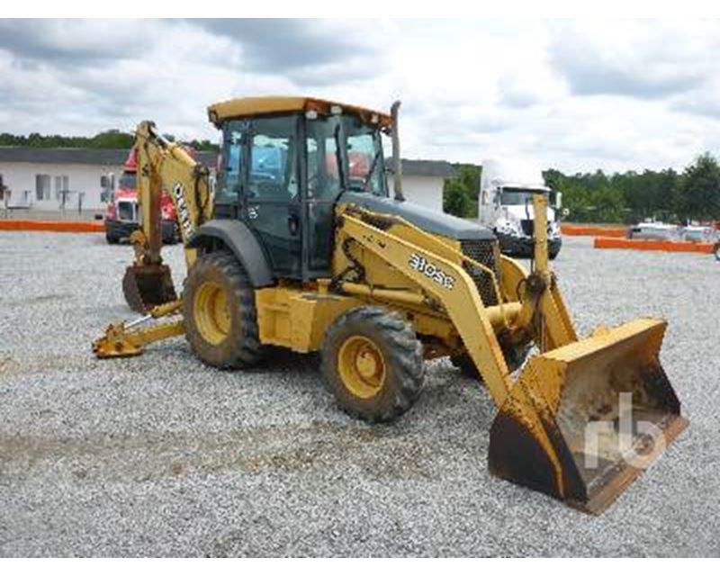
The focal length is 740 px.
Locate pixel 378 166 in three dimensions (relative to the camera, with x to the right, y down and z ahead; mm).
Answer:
(176, -1161, 7070)

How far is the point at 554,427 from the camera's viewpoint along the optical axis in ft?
14.8

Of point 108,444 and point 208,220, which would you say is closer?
point 108,444

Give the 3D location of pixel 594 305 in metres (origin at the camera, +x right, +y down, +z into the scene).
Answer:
(3.84, 0.29, 12.16)

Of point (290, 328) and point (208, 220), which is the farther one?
point (208, 220)

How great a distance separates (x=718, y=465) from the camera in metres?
5.14

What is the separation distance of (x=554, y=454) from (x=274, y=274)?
3268mm

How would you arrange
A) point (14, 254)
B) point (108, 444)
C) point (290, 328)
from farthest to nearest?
point (14, 254) → point (290, 328) → point (108, 444)

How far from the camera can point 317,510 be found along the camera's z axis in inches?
170

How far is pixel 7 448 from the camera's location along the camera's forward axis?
16.7 feet

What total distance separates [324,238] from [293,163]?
71 cm

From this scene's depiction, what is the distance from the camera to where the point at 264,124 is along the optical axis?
686 centimetres

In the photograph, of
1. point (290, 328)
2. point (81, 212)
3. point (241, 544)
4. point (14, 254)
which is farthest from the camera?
point (81, 212)

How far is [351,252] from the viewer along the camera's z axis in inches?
256

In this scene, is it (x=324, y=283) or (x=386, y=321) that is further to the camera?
(x=324, y=283)

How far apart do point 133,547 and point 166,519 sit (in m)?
0.32

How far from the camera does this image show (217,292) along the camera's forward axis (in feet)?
23.7

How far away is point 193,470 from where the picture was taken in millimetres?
4824

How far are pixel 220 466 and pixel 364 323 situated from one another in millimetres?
1499

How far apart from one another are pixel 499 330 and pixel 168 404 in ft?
9.06

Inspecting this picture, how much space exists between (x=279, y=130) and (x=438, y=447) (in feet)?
10.4

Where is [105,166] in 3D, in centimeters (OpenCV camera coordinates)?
(-1531, -734, 4472)

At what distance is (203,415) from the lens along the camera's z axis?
5875 mm
